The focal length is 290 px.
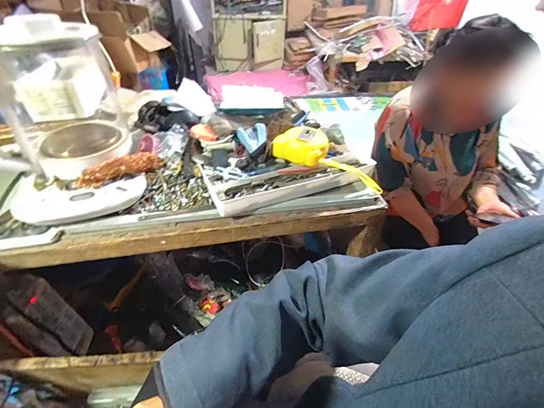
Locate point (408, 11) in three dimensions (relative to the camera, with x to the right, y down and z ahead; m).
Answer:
(1.036, -1.465, 2.201)

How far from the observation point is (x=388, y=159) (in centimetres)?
101.9

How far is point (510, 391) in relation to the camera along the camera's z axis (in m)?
0.168

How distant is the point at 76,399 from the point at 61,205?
0.278 meters

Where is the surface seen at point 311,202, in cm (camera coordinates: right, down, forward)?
(6.1, -0.3, 45.4)

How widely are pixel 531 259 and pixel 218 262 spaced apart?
0.685 metres

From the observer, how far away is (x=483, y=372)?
17.3 cm

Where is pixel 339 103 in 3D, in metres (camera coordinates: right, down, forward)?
(0.467, -0.698, 2.018)

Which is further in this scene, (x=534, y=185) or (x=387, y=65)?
(x=387, y=65)

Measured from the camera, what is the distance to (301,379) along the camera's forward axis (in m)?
0.512

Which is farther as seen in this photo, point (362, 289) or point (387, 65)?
point (387, 65)

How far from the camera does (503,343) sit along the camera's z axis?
0.169 metres

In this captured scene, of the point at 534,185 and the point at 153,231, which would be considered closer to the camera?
the point at 153,231

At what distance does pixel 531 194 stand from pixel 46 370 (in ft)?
6.749

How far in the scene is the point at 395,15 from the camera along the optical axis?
2.194m

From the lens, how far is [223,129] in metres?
0.495

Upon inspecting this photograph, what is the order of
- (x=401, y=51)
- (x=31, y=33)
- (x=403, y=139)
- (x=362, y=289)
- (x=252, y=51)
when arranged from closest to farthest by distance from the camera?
(x=362, y=289), (x=31, y=33), (x=403, y=139), (x=401, y=51), (x=252, y=51)

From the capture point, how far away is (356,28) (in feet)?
6.743

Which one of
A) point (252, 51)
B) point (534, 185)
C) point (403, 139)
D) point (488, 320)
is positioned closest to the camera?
point (488, 320)

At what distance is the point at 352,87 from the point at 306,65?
41.5 centimetres

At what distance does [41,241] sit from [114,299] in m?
0.334

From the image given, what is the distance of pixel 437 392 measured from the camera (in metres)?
0.186

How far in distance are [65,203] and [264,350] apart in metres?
0.325
